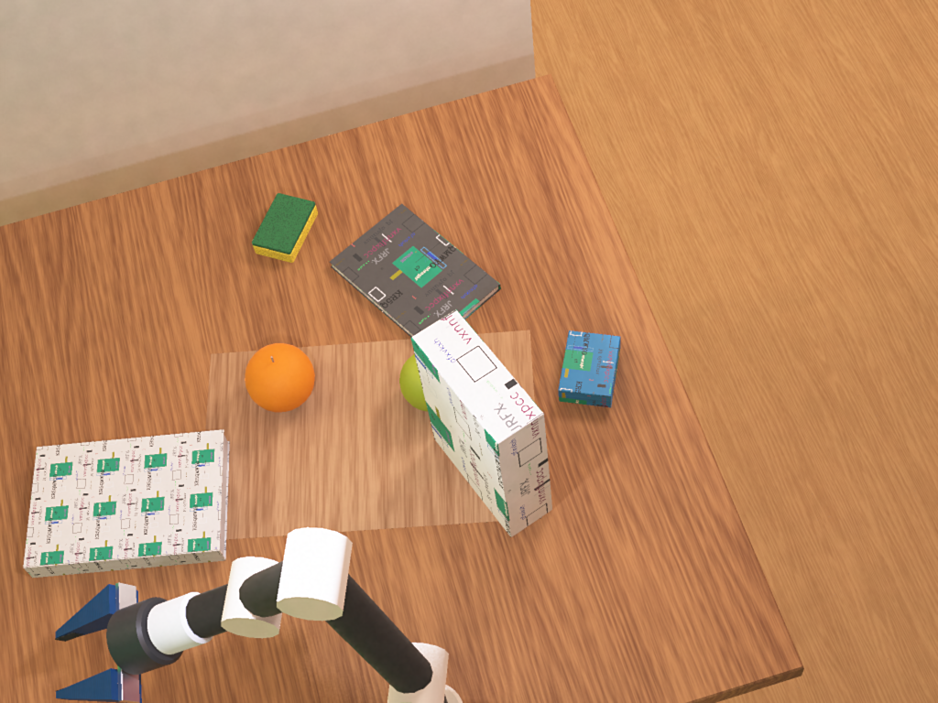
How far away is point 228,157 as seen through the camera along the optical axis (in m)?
2.133

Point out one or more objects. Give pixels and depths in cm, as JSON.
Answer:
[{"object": "book", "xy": [128, 504], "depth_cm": 165.8}, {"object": "box", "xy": [589, 369], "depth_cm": 170.1}]

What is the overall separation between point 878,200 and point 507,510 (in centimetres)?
157.0

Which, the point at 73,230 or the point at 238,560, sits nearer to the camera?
the point at 238,560

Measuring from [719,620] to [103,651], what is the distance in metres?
0.687

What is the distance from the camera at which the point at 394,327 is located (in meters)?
1.789

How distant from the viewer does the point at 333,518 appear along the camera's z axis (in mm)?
1660

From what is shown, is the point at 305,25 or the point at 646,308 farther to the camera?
the point at 305,25

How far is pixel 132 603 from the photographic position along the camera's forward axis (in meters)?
1.441

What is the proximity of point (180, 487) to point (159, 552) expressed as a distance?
0.083 m

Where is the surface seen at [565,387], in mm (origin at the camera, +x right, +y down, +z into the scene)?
(115, 43, 1691)

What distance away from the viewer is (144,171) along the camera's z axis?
2.106m

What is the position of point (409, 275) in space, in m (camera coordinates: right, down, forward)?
(-0.075, -0.097, 1.813)

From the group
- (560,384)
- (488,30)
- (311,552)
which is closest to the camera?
(311,552)

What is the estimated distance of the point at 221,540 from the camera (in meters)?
1.640

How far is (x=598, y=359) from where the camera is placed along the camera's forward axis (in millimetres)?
1707

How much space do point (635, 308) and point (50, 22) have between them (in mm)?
833

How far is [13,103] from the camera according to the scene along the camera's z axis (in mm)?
1926
